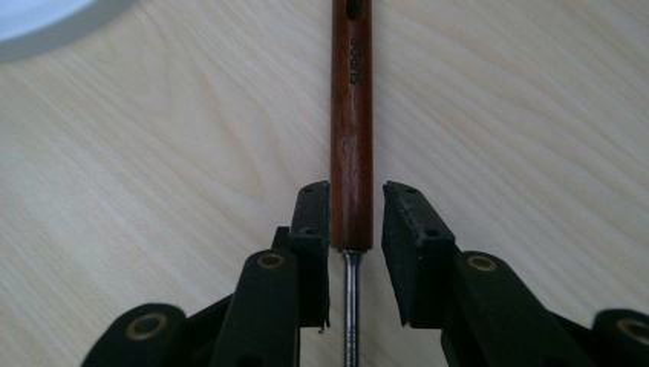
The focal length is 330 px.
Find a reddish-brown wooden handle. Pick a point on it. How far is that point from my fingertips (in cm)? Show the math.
Where the fingertips would meet: pixel (350, 202), depth ≈ 11.2 cm
Reddish-brown wooden handle: pixel (348, 190), depth ≈ 11.2 cm
Ahead = object depth - fingertip depth = 11.2 - 11.2 = 0.0 cm
Right of the fingertips ≈ -0.1 cm
Down from the fingertips ≈ -0.4 cm
Distance = sqrt(ahead^2 + right^2 + down^2) = sqrt(0.0^2 + (-0.1)^2 + (-0.4)^2) = 0.4 cm
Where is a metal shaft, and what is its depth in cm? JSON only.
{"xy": [352, 256], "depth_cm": 11.1}
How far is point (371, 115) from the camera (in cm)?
13.8
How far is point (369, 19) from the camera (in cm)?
14.6
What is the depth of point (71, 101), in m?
0.15
